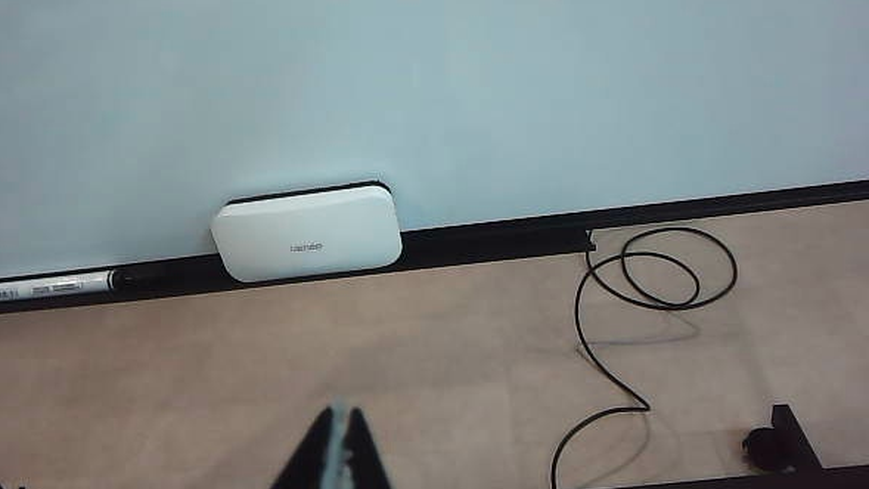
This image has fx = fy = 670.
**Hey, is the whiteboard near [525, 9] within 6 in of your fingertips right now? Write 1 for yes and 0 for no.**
0

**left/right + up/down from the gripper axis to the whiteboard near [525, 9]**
right by 2.9 in, down by 2.2 in

